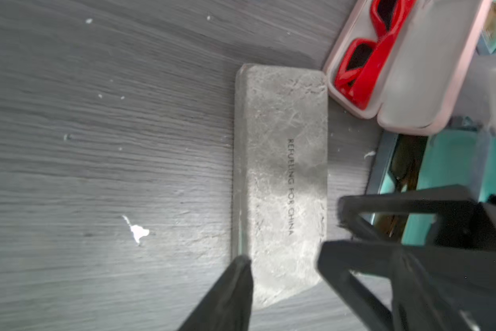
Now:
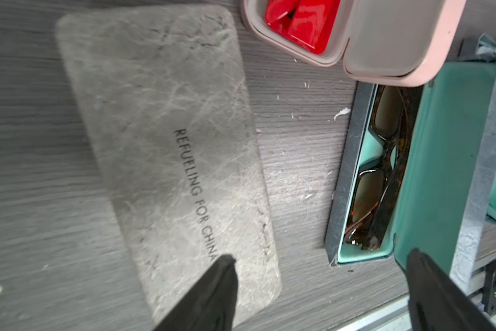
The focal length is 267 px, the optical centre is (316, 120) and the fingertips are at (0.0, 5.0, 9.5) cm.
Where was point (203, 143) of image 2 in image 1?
[300, 150]
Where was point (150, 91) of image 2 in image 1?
[282, 113]
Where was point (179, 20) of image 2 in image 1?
[303, 76]
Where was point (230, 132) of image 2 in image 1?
[315, 147]
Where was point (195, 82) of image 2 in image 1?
[303, 112]
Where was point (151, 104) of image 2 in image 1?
[280, 121]
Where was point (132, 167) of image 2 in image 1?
[263, 156]
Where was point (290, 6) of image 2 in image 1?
[350, 79]
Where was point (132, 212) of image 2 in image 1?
[257, 185]
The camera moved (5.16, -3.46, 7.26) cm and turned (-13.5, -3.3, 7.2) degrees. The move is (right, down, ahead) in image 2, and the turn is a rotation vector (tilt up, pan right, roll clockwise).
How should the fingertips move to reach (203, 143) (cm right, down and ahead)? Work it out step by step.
In image 1: (300, 150)
Lens distortion: small
Corrected for the turn = (300, 150) rotated by (13.5, 3.3, -7.2) degrees = (315, 88)
Disparity in x = 315 - 203 = 112 px
Pixels from centre = 315 - 316 = -1 px
Depth = (focal length · move right - pixels from centre · move ahead) / disparity = (267 · 5.16 - (-1) · 7.26) / 112 = (1377.72 - (-7.26)) / 112 = 1384.98 / 112 = 12.4 cm
Right of the camera = (x - centre x) · depth / focal length = (203 - 316) · 12.4 / 267 = -5.2 cm
Down from the camera = (y - centre y) · depth / focal length = (143 - 120) · 12.4 / 267 = 1.1 cm
From the fingertips = (right, down, depth) - fingertips = (-5.2, 1.1, 12.4) - (0.0, 5.0, 9.5) = (-5.2, -3.9, 2.9) cm
Between the fingers? no
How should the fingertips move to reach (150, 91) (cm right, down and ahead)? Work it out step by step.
In image 1: (282, 113)
Lens distortion: small
Corrected for the turn = (282, 113) rotated by (13.5, 3.3, -7.2) degrees = (292, 52)
Disparity in x = 292 - 150 = 142 px
Pixels from centre = 292 - 316 = -24 px
Depth = (focal length · move right - pixels from centre · move ahead) / disparity = (267 · 5.16 - (-24) · 7.26) / 142 = (1377.72 - (-174.24)) / 142 = 1551.96 / 142 = 10.9 cm
Right of the camera = (x - centre x) · depth / focal length = (150 - 316) · 10.9 / 267 = -6.8 cm
Down from the camera = (y - centre y) · depth / focal length = (91 - 120) · 10.9 / 267 = -1.2 cm
From the fingertips = (right, down, depth) - fingertips = (-6.8, -1.2, 10.9) - (0.0, 5.0, 9.5) = (-6.8, -6.2, 1.4) cm
Between the fingers? no
